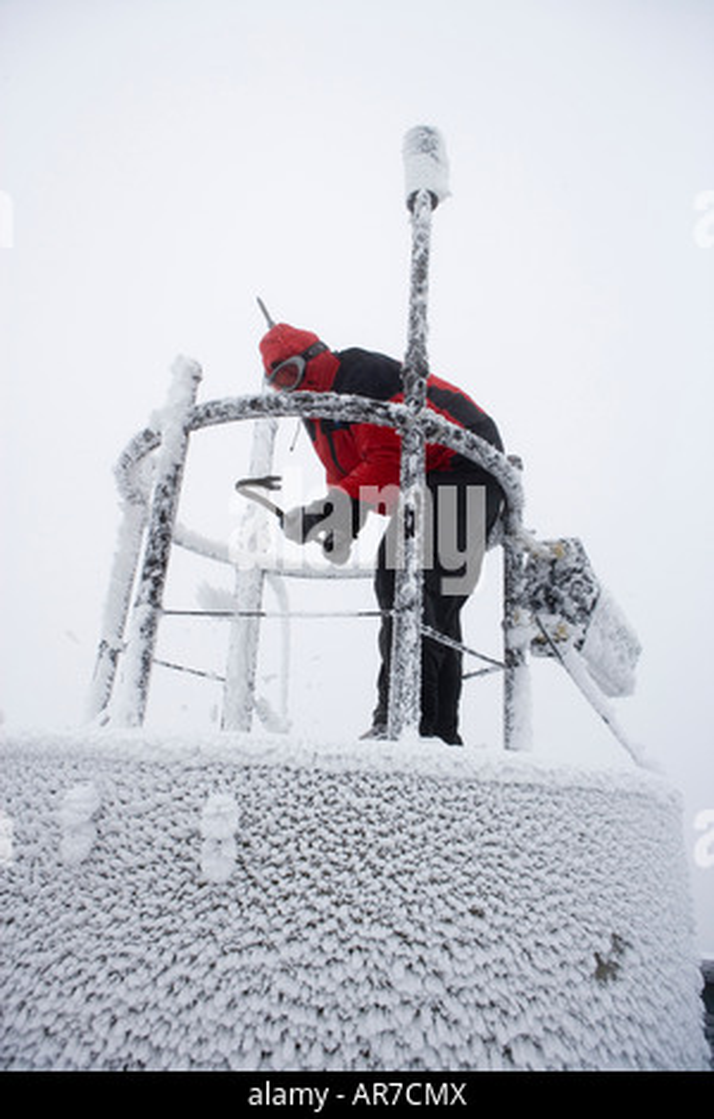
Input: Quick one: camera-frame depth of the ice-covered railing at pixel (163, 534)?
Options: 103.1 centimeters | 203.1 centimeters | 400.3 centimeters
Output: 203.1 centimeters
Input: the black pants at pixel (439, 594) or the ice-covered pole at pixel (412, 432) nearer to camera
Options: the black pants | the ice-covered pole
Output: the ice-covered pole
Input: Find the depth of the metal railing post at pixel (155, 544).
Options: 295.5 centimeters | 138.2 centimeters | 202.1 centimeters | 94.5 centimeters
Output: 202.1 centimeters
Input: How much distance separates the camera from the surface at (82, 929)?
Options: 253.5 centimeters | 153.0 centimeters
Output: 153.0 centimeters
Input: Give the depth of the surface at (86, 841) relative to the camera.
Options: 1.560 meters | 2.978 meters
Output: 1.560 meters
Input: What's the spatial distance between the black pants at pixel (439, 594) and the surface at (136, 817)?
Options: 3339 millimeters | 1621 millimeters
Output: 1621 millimeters
